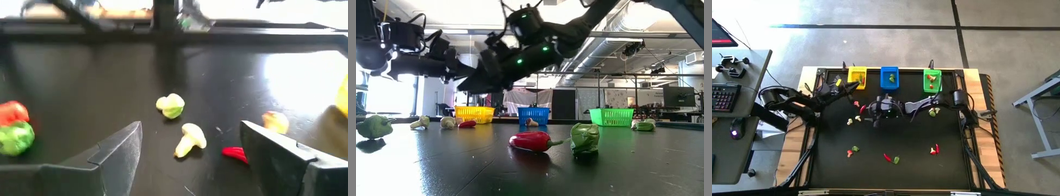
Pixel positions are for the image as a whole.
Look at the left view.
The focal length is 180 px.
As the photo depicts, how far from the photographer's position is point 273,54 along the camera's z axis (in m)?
0.315

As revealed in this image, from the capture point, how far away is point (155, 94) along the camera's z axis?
0.239 m

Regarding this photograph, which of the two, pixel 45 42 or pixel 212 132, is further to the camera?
pixel 45 42

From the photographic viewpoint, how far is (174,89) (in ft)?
0.811

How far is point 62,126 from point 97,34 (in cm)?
21.0

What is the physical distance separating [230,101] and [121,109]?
141mm

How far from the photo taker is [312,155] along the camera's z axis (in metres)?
0.065

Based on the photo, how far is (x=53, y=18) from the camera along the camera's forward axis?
1.150 ft

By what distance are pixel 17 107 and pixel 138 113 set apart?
132 millimetres

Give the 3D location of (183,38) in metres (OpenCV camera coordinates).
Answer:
(0.012, -0.117, 0.340)

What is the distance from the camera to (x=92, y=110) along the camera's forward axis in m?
0.218

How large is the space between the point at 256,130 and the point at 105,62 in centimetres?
26.7

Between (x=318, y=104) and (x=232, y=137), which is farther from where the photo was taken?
(x=318, y=104)

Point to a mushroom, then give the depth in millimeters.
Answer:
[188, 139], 175 millimeters

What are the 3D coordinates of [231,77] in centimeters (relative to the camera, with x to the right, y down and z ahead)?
(8.2, -3.2, 26.8)

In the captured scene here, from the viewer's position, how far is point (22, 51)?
0.309 metres

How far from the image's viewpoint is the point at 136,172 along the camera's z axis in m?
0.166
